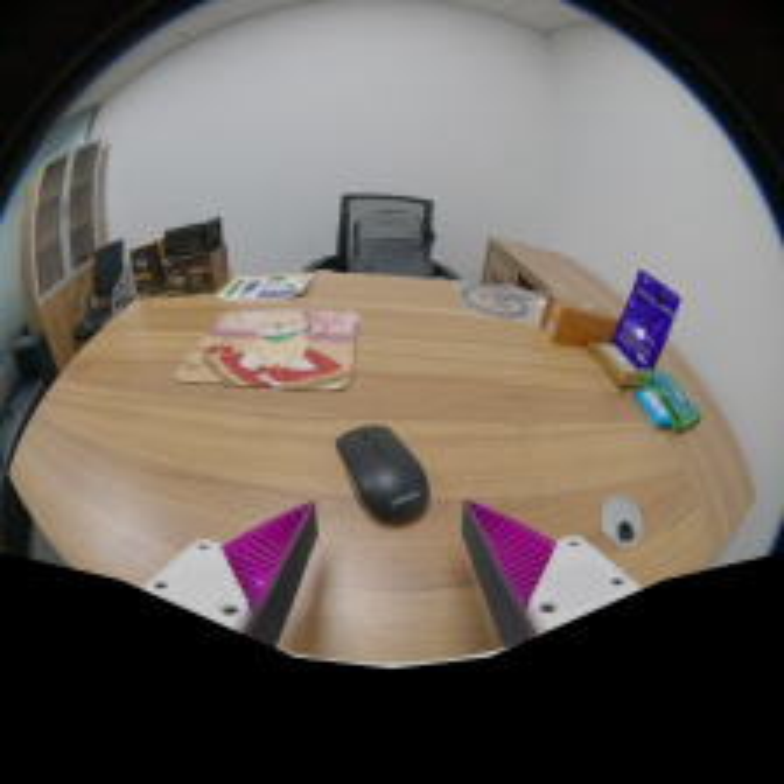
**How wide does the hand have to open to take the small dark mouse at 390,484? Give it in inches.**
2.1 in

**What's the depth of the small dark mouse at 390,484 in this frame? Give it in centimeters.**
24.1 cm

